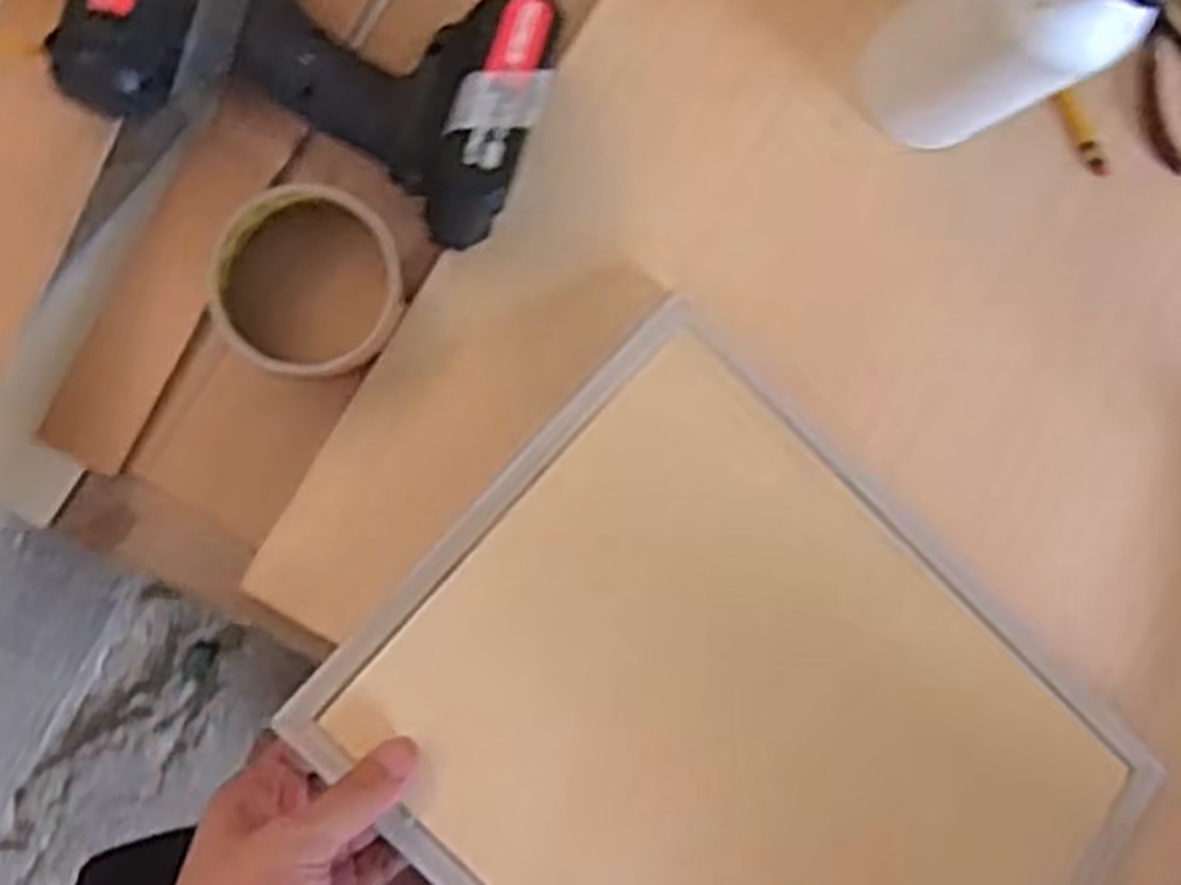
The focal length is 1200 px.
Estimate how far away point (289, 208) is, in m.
0.52
